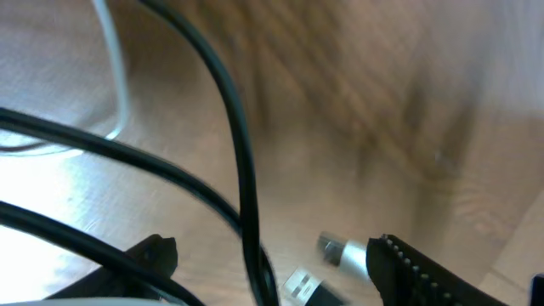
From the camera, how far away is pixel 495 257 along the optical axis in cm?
66.8

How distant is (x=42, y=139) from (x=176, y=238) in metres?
0.101

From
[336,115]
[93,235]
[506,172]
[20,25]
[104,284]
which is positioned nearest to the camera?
[104,284]

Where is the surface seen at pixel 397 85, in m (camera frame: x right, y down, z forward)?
(0.116, -0.064, 0.259)

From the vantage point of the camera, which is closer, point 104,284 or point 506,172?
point 104,284

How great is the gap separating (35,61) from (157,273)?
0.114 meters

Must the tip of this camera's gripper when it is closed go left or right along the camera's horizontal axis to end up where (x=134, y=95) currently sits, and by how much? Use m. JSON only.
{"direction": "left", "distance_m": 0.075}

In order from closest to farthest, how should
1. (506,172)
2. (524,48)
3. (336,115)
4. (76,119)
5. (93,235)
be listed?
(76,119) → (93,235) → (336,115) → (524,48) → (506,172)

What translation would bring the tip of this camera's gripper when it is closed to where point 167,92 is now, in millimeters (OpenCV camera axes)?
(-60, -69, 63)

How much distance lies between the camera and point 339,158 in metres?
0.254

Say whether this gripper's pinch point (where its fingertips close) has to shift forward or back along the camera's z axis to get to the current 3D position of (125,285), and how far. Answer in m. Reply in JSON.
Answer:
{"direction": "back", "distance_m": 0.024}

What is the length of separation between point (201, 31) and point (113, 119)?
0.226ft

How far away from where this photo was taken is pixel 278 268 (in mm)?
264

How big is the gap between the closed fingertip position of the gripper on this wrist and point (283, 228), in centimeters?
15.7

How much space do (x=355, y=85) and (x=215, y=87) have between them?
4.79 inches

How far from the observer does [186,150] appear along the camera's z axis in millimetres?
177

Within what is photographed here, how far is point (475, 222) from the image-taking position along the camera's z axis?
506mm

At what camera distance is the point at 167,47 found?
0.494 ft

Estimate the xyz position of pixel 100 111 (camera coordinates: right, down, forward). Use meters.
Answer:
(-0.092, -0.022, 0.145)

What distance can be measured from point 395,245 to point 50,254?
0.184 m

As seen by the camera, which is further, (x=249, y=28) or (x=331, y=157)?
(x=331, y=157)

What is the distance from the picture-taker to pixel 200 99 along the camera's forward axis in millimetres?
170

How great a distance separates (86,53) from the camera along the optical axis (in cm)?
13.4

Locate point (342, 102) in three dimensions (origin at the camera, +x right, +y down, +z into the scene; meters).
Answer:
(0.057, -0.043, 0.231)

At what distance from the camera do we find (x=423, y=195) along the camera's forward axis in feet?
1.192

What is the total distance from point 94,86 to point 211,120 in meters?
0.065
